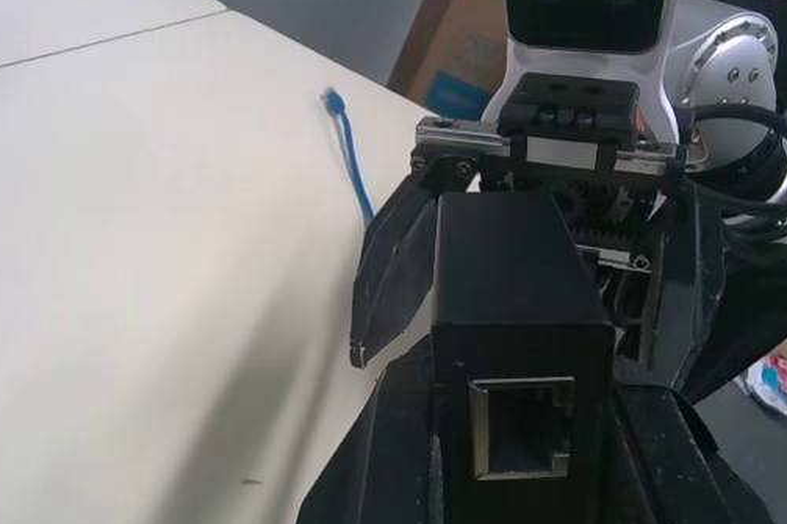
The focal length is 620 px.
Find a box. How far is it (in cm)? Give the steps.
Location: (515, 448)
Endpoints: (437, 428), (601, 428)
Size in pixels = 601 - 437 = 164 px
True size ≈ 2.0 cm
Depth = focal length · true size / size in pixels = 620 · 2.0 / 164 = 7.6 cm
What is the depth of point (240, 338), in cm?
25.2
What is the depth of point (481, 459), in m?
0.076
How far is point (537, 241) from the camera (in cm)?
9.5
